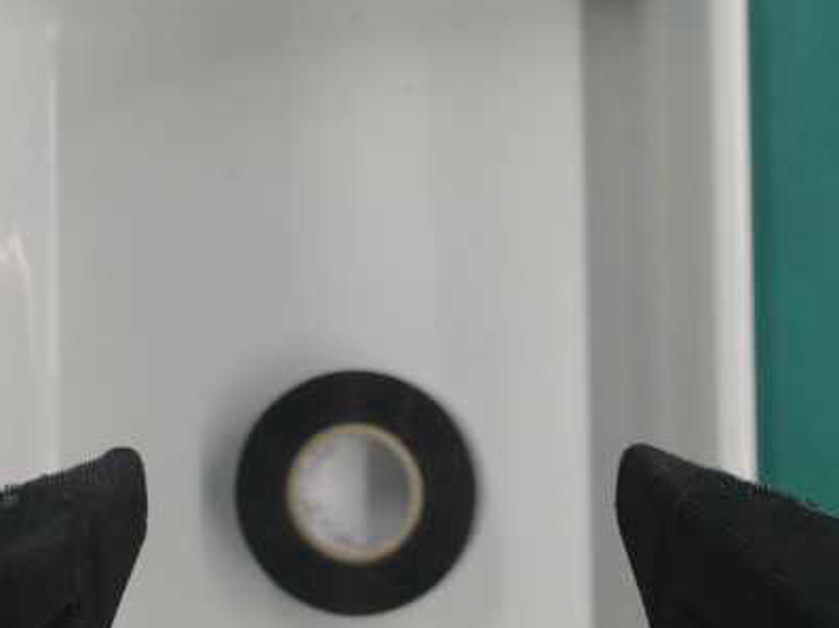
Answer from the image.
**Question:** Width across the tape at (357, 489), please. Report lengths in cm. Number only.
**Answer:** 6.5

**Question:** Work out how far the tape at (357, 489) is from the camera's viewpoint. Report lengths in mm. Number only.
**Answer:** 375

